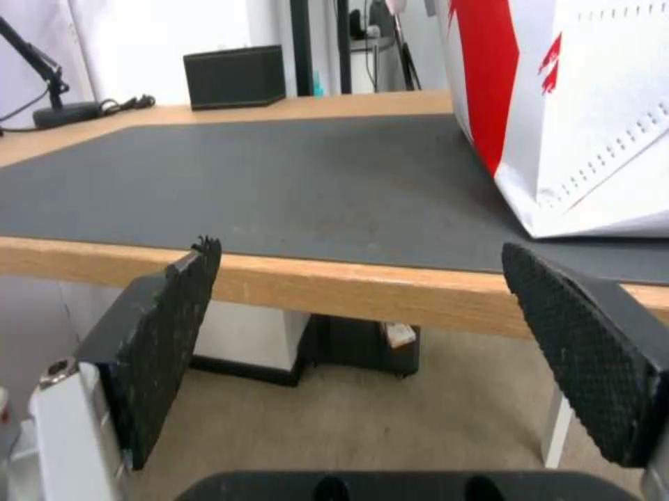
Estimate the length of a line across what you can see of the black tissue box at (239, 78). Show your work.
True span ≈ 22.9 cm
Edges: (188, 83), (283, 74)
Span in the image = sqrt((283 - 188)^2 + (83 - 74)^2) = 95 px
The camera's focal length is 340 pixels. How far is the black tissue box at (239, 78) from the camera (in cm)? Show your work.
Distance from the camera = focal length * true span / span in the image = 340 * 22.9 / 95 = 82.0 cm
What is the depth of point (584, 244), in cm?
22.8
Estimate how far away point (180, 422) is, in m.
1.193
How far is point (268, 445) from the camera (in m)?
1.084
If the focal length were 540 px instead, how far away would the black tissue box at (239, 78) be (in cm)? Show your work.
Distance from the camera = focal length * true span / span in the image = 540 * 22.9 / 95 = 130.2 cm
